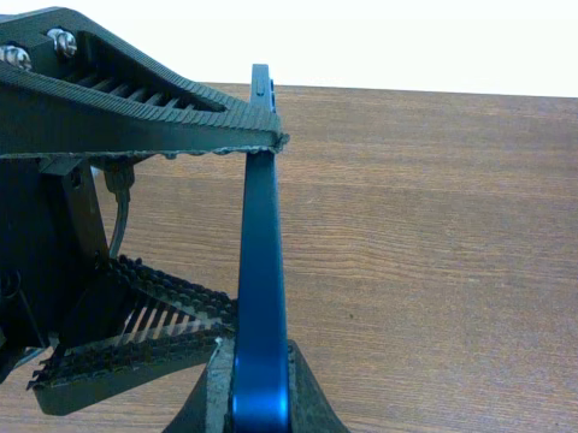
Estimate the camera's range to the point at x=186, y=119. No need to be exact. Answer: 9 centimeters.
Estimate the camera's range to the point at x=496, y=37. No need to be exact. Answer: 44 centimeters.
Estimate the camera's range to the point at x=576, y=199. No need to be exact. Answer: 44 centimeters.
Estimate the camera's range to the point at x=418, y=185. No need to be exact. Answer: 45 centimeters.
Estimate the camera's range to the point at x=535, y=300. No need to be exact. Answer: 39 centimeters.
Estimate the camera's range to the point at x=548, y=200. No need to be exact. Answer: 44 centimeters.
